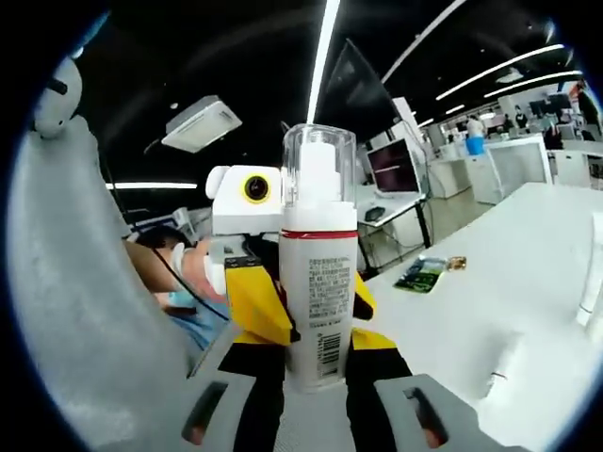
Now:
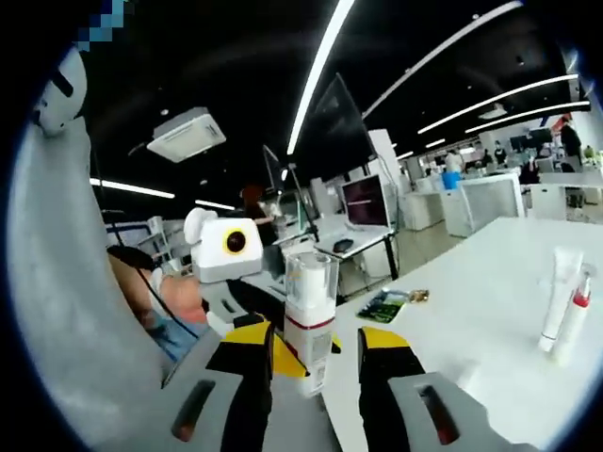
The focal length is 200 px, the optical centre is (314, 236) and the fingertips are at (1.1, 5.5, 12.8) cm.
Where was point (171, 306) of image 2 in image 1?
[192, 282]
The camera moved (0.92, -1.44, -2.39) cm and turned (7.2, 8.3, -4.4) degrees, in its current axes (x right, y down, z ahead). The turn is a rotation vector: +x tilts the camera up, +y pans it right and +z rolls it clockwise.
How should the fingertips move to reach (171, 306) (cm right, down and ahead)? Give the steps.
Match in image 1: (192, 282)
Lens distortion: too large to triangulate
Depth ≈ 20.6 cm
Right of the camera ≈ -19.2 cm
Down from the camera ≈ 9.5 cm
From the fingertips = (right, down, depth) − fingertips = (-19.2, 9.5, 20.6) − (1.1, 5.5, 12.8) = (-20.3, 4.0, 7.8) cm
Would closing now pinch that exact spot? no
